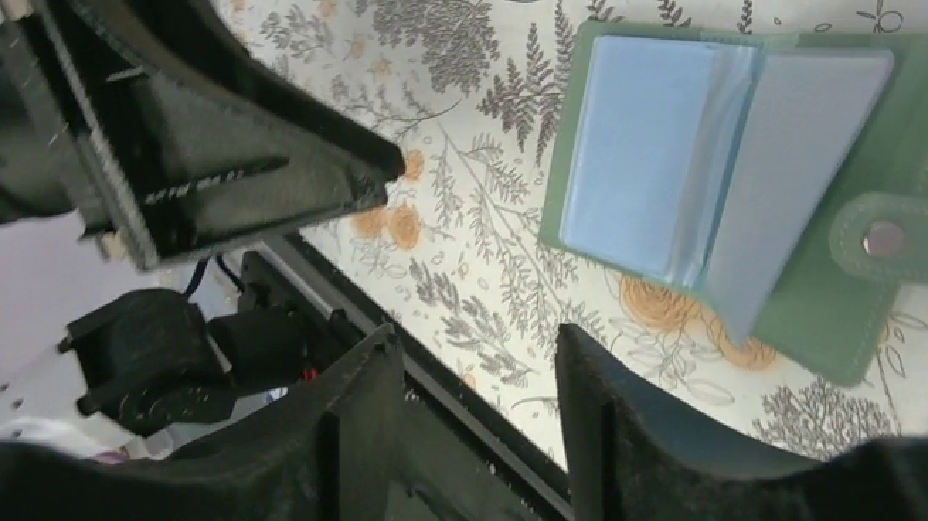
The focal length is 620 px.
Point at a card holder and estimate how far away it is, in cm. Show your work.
Pixel: (753, 157)
Endpoints: (760, 338), (772, 37)
Apparent size = √((772 - 760)² + (338 - 37)²) = 301 px
Actual size ≈ 10.9 cm
Depth = focal length × actual size / apparent size = 620 × 10.9 / 301 = 22.5 cm
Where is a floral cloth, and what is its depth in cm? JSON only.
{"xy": [415, 14], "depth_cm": 35.5}
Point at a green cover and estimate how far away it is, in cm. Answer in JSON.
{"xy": [823, 313], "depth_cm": 18.9}
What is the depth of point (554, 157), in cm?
28.6
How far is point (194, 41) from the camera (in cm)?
23.9
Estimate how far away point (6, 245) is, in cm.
59.1
